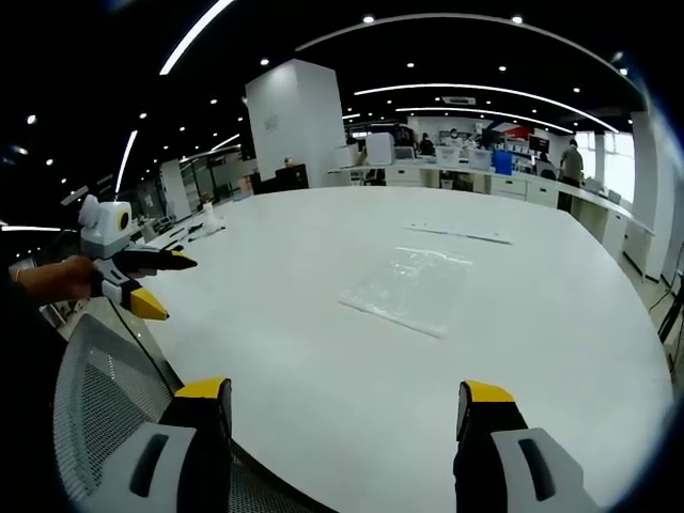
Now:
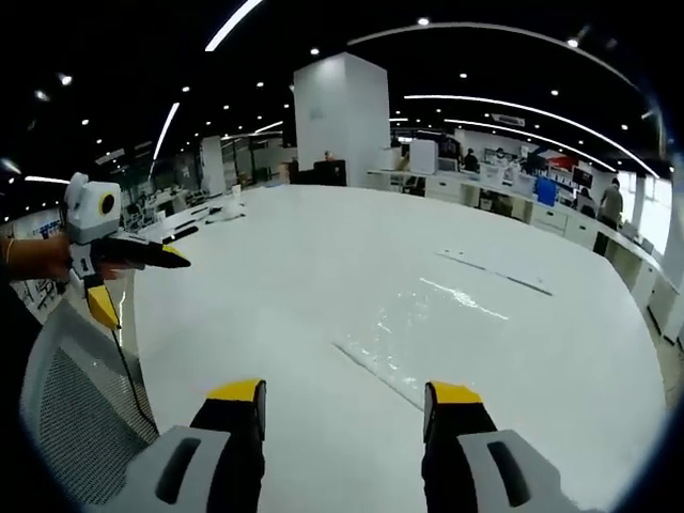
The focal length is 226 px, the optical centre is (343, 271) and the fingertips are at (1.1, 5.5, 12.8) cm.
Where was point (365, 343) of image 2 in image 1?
[362, 296]
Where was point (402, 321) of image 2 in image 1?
[386, 278]
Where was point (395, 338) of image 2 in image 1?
[385, 289]
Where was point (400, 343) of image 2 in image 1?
[389, 292]
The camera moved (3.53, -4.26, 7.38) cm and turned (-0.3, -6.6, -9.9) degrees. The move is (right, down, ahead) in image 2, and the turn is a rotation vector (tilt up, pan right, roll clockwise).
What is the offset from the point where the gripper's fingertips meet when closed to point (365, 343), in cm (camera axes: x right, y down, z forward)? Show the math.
In image 1: (362, 296)
Lens distortion: small
Without the rotation = (362, 296) rotated by (0.3, 6.6, 9.9) degrees = (384, 300)
Parallax in y = 300 - 343 = -43 px
Pixels from centre = 300 - 271 = 29 px
Depth = (focal length * move down - pixels from centre * move ahead) / parallax = (226 * (-4.26) - 29 * 7.38) / (-43) = (-962.76 - 214.02) / (-43) = -1176.78 / (-43) = 27.4 cm
Right of the camera: about 2.8 cm
Down from the camera: about 9.0 cm
From the fingertips = (right, down, depth) - fingertips = (2.8, 9.0, 27.4) - (1.1, 5.5, 12.8) = (1.7, 3.5, 14.6) cm
Between the fingers? no
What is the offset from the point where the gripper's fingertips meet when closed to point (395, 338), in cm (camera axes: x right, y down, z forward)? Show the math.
In image 1: (385, 289)
Lens distortion: too large to triangulate
Depth: about 27.4 cm
Right of the camera: about 6.7 cm
Down from the camera: about 8.5 cm
From the fingertips = (right, down, depth) - fingertips = (6.7, 8.5, 27.4) - (1.1, 5.5, 12.8) = (5.6, 3.0, 14.6) cm
Between the fingers? no
